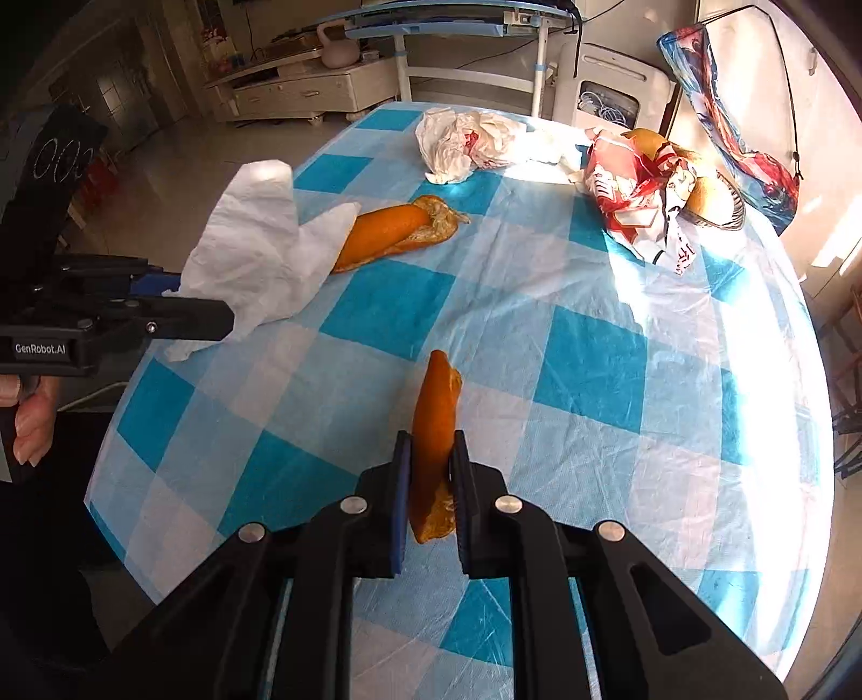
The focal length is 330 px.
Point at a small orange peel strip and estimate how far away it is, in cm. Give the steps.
Position in the image: (433, 426)
Edge pixels: (411, 445), (452, 447)
Span in the image = √((452 − 411)² + (447 − 445)²) = 41 px
Physical span ≈ 1.4 cm
Distance from the camera = focal length × physical span / span in the image = 330 × 1.4 / 41 = 11.3 cm
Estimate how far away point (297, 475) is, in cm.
13.0
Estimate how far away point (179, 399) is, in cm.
14.8
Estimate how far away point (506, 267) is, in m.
0.18
